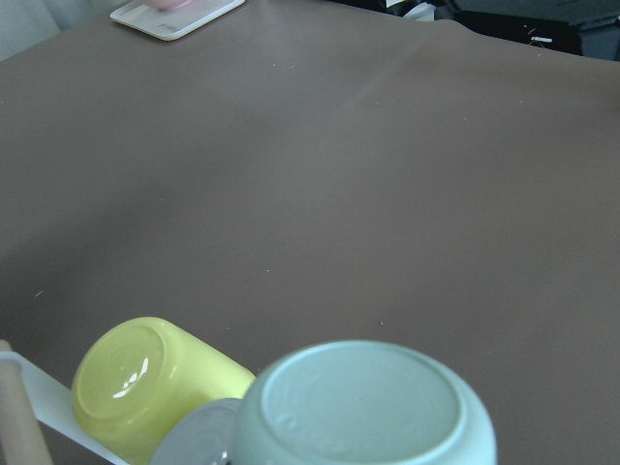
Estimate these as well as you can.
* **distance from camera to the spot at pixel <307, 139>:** 56.4 centimetres
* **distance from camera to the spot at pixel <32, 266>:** 51.0 centimetres
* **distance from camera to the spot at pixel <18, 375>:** 19.3 centimetres
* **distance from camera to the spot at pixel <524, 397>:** 31.0 centimetres
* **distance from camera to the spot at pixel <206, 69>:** 76.3 centimetres
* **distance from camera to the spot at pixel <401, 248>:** 41.8 centimetres
